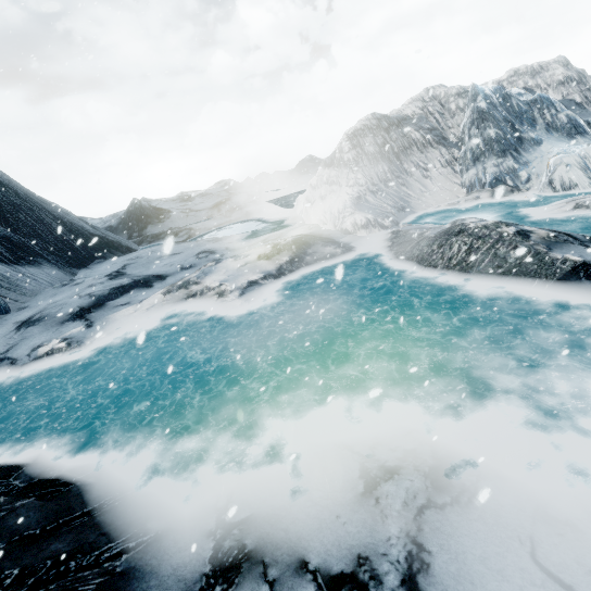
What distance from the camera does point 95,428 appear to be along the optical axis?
740 centimetres

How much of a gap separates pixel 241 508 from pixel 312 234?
1325cm

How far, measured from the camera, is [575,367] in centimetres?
580

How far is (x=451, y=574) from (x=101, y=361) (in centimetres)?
1006

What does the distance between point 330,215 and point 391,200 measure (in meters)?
3.11

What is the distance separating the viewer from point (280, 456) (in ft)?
17.8

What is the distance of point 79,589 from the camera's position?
151 inches

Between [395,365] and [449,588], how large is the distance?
3.85 metres

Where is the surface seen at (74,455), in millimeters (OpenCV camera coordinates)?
(-4180, 3007, 6638)

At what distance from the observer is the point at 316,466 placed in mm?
5042

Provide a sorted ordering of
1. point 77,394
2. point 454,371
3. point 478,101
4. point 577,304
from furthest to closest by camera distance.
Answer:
1. point 478,101
2. point 77,394
3. point 577,304
4. point 454,371

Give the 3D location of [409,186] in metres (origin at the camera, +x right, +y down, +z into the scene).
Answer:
(6.08, -5.90, 18.52)

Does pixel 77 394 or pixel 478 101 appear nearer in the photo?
pixel 77 394

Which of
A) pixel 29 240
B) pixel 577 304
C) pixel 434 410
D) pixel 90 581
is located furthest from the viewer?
pixel 29 240

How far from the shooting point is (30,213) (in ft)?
74.6

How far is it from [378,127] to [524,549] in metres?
20.2

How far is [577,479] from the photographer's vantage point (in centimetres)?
420

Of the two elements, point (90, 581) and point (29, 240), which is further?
point (29, 240)

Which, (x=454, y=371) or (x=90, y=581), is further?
(x=454, y=371)

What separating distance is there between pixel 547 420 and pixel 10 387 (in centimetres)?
1293

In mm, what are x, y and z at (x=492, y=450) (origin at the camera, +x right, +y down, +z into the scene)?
(2583, 2014, 4765)

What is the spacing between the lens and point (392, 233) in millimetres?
14366

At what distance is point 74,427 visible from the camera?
761 centimetres
